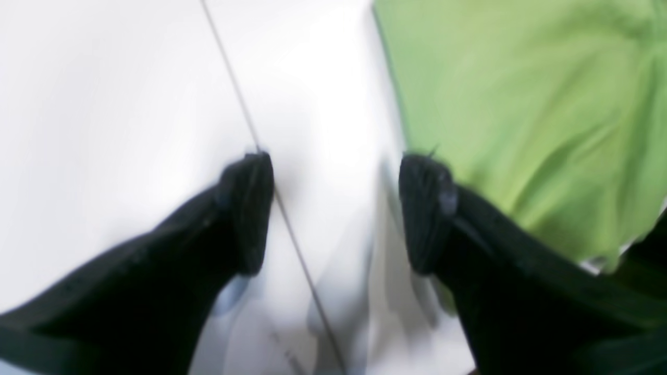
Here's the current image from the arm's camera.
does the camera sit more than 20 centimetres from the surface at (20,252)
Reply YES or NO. NO
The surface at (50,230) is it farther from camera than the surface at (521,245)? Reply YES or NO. YES
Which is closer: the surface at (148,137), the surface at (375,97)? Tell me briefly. It looks like the surface at (148,137) is nearer.
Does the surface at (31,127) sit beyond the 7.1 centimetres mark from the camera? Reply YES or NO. YES
